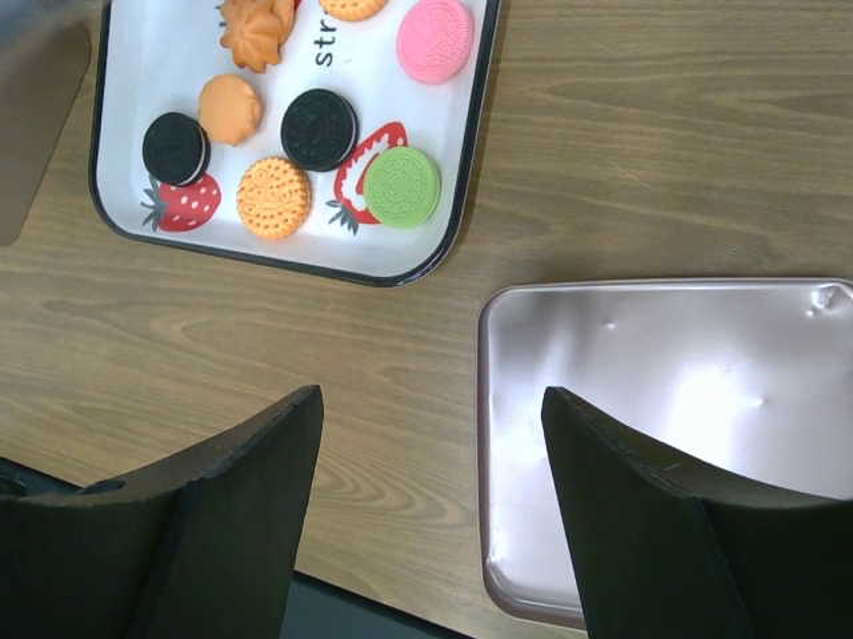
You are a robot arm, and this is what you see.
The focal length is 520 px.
Is it false that the tray near column 161, row 52 sits right of the photo's centre?
Answer: yes
If the gripper must avoid moving toward the orange cookie near column 273, row 196, should it shift left or right in the camera image?
Answer: right
